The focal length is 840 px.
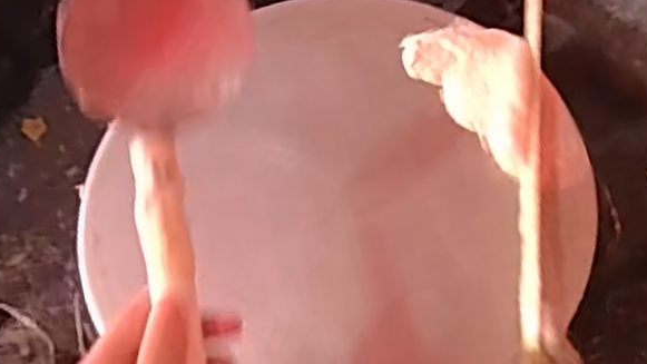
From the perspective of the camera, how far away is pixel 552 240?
590 millimetres

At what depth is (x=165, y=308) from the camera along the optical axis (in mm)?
398

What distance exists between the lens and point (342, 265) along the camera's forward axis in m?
0.613

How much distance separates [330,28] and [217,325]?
0.350 metres

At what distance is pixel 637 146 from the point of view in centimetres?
156.1

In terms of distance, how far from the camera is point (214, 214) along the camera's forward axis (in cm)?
62.8

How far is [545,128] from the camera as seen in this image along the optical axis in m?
0.632

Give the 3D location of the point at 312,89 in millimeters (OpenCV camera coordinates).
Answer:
(-6, -73, 673)

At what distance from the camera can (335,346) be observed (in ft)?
1.937

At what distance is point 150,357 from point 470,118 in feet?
1.172

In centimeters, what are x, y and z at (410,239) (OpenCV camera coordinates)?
(6.5, 4.2, 61.3)

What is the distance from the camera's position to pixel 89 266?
2.110 feet

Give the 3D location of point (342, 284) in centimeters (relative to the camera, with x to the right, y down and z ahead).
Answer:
(1.5, 7.3, 60.8)

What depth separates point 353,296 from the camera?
0.604 metres
